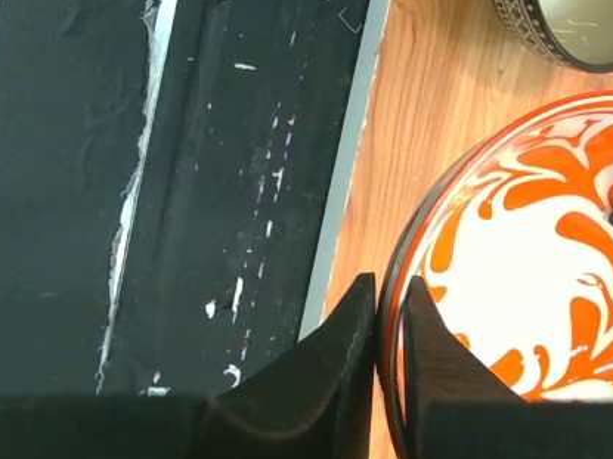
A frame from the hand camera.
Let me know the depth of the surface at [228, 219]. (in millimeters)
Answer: 282 millimeters
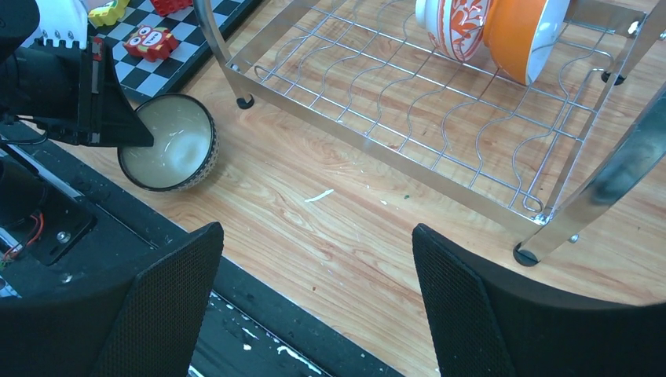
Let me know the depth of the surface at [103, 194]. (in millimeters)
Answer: 427 millimeters
